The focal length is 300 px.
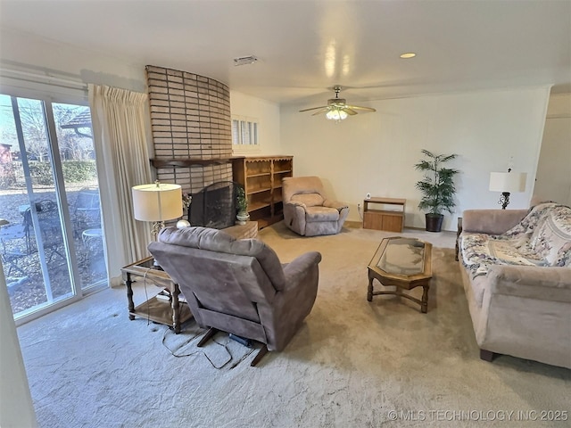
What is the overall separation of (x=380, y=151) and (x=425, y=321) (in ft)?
12.6

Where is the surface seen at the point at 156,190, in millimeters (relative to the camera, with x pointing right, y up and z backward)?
(-1070, 196, -2471)

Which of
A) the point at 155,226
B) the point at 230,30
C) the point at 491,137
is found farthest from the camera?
the point at 491,137

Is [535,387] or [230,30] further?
[230,30]

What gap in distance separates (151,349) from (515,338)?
8.32 ft

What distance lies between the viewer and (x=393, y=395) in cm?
180

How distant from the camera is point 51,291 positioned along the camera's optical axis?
286 cm

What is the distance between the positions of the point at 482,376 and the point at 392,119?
457cm

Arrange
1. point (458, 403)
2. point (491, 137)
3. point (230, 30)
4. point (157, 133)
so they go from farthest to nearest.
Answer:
point (491, 137), point (157, 133), point (230, 30), point (458, 403)

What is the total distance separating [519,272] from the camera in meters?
1.83

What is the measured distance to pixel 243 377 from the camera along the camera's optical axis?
1.95 meters

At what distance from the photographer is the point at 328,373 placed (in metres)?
1.97

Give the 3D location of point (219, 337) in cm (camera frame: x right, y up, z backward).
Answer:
(-52, -99, -238)

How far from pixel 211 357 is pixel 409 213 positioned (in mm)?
4675

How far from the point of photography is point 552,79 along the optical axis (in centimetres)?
405

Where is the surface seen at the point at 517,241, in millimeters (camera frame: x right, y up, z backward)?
(2534, -297, -3244)

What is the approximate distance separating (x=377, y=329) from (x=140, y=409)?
1.77m

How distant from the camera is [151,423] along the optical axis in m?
1.63

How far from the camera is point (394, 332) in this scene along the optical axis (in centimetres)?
243

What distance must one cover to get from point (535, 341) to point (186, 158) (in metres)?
3.74

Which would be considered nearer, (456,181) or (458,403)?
(458,403)

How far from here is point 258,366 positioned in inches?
80.7

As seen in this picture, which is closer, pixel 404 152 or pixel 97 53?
pixel 97 53
